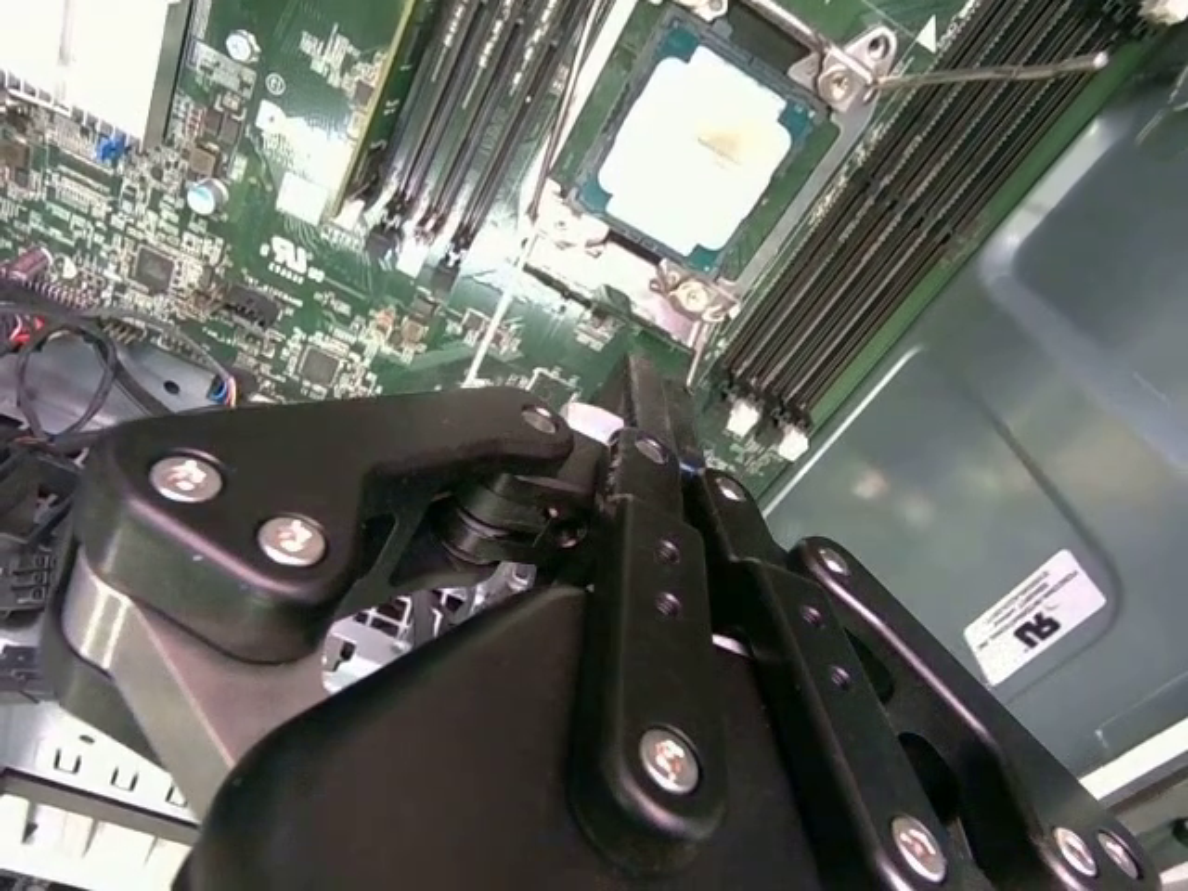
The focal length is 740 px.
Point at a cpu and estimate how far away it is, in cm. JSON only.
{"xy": [704, 149], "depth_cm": 20.3}
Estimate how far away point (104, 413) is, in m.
0.260
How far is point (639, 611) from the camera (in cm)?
7.9
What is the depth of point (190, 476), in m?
0.069
